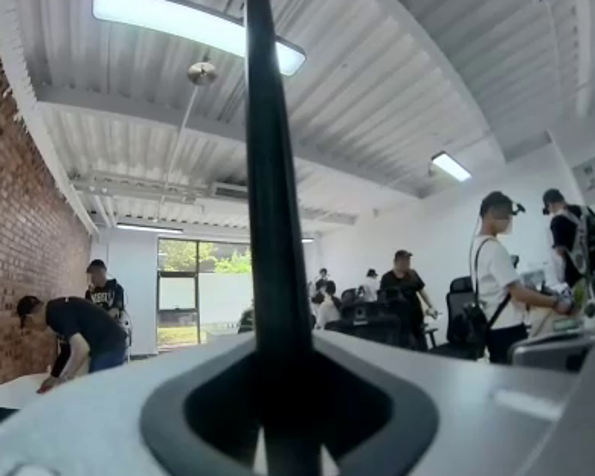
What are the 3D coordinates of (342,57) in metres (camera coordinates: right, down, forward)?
(0.349, -1.246, 1.335)

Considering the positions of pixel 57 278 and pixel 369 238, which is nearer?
pixel 57 278

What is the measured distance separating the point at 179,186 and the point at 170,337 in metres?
2.434

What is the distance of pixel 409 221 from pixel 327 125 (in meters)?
2.384

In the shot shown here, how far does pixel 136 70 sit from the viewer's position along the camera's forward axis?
3.616ft

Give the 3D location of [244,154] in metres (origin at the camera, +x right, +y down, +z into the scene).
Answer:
(-0.537, -0.868, 2.248)

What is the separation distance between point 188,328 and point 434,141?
4.341m

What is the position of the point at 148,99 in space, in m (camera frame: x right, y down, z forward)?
(-1.134, -1.072, 1.373)

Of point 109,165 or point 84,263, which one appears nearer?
point 109,165

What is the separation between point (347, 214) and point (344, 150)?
2.027 meters

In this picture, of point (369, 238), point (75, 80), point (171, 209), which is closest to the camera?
point (75, 80)

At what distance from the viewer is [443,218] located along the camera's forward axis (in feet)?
10.698

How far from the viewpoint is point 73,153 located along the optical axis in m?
1.667

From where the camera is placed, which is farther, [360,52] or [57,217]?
[57,217]

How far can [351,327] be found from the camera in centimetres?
132.8

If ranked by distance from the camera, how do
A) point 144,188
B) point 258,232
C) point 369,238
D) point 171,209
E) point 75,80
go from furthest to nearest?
point 369,238 > point 171,209 > point 144,188 > point 75,80 > point 258,232

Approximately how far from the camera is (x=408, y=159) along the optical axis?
2.745m

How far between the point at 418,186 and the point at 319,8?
3245mm

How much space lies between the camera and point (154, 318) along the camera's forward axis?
319.4cm

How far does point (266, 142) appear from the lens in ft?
0.298

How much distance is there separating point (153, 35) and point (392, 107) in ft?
6.476

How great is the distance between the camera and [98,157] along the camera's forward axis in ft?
6.082

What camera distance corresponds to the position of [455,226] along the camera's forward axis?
122.52 inches
